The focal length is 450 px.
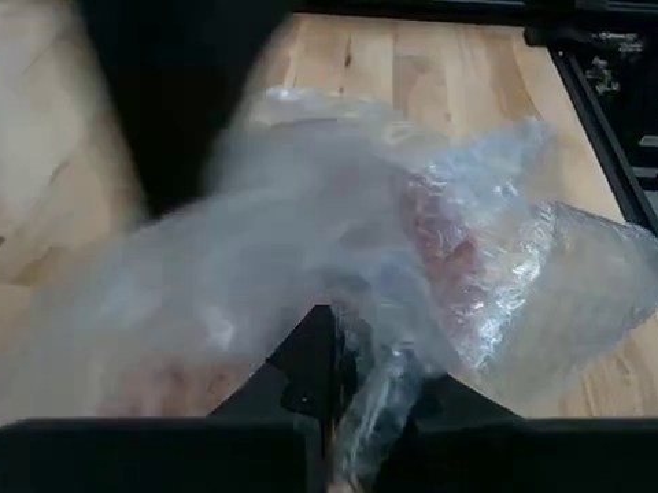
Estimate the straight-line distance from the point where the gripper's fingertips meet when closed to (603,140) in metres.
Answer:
0.280

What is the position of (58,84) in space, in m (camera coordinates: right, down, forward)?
(-0.201, -0.121, 0.314)

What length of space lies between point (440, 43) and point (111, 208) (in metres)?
0.299

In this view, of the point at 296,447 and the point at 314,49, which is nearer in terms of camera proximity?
the point at 296,447

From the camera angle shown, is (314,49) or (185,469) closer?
(185,469)

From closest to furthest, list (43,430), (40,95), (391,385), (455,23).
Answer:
(43,430), (391,385), (40,95), (455,23)

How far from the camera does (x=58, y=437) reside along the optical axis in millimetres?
33

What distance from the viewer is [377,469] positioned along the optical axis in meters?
0.072

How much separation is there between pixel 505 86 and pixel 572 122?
5.5 centimetres

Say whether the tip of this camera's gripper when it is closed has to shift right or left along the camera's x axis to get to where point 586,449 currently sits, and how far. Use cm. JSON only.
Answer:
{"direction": "right", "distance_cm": 1.8}

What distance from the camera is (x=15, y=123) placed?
0.930ft

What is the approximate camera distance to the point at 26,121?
286 mm

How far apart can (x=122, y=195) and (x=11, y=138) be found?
99 millimetres

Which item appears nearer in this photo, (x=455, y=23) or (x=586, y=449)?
(x=586, y=449)

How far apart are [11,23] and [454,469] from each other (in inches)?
19.08

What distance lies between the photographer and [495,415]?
0.059 meters

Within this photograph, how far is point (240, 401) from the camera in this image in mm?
61

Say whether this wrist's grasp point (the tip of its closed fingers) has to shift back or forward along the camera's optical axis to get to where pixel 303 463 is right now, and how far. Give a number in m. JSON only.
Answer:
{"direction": "back", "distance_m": 0.075}

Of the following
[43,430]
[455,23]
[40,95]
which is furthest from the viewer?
[455,23]

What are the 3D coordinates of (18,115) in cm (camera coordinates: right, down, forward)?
(-21.4, -9.0, 28.9)

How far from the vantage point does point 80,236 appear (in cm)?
22.9

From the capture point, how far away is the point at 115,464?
0.034 metres

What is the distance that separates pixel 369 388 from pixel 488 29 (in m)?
0.415

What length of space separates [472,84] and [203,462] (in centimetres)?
36.0

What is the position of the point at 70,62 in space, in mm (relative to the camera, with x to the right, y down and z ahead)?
(-203, -145, 333)

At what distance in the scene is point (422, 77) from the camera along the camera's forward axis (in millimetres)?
347

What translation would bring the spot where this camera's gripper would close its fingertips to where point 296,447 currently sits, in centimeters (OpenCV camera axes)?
(-0.5, -0.4, -7.6)
